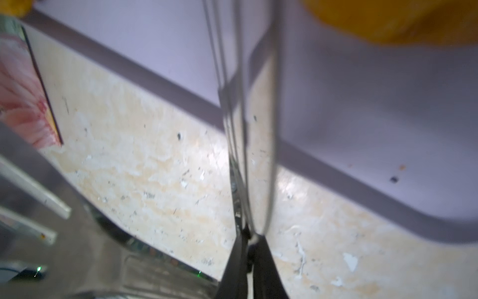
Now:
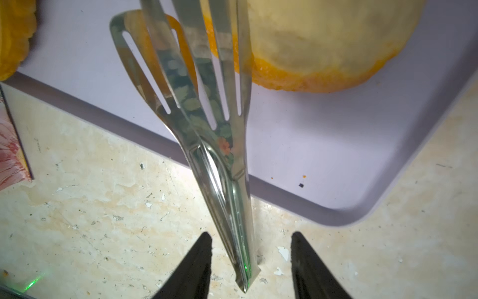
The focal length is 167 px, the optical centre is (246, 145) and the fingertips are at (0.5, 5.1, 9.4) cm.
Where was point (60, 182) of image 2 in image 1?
[89, 150]
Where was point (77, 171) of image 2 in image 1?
[106, 138]
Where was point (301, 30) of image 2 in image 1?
out of view
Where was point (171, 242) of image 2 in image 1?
[207, 228]
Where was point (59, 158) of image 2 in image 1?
[87, 121]
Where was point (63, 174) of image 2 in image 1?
[92, 141]
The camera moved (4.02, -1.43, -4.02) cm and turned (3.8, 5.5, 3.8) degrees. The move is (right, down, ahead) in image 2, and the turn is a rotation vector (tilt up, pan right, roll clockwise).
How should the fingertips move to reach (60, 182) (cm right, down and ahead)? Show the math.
Same point in image 1: (89, 150)
Lens distortion: small
With the camera's turn undone = (89, 150) rotated by (-3.8, -5.5, -3.8) degrees = (56, 174)
Parallax in y = 174 - 182 = -8 px, too small to triangulate
Depth by eye ≈ 20.7 cm
Right of the camera ≈ -23.1 cm
Down from the camera ≈ 4.3 cm
From the fingertips = (right, down, depth) - fingertips = (-23.1, 4.3, 20.7) - (0.5, 5.1, 9.4) = (-23.6, -0.8, 11.3) cm
Between the fingers? no
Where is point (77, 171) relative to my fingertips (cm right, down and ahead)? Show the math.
Same point in image 1: (106, 138)
Lens distortion: small, but non-square pixels can throw off triangulation
Depth by eye ≈ 19.7 cm
Right of the camera ≈ -20.0 cm
Down from the camera ≈ 2.8 cm
From the fingertips = (right, down, depth) - fingertips = (-20.0, 2.8, 19.7) - (0.5, 5.1, 9.4) = (-20.5, -2.3, 10.3) cm
Between the fingers? no
